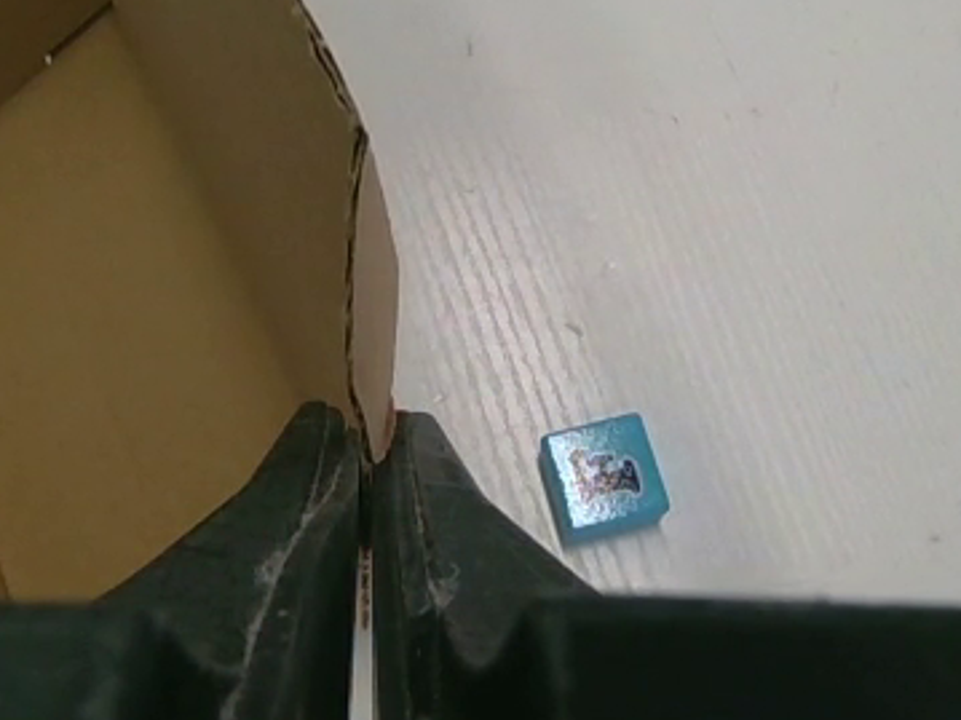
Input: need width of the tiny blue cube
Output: It measures about 3.2 centimetres.
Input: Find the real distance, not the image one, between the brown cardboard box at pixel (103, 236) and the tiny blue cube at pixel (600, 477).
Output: I get 16.8 centimetres.
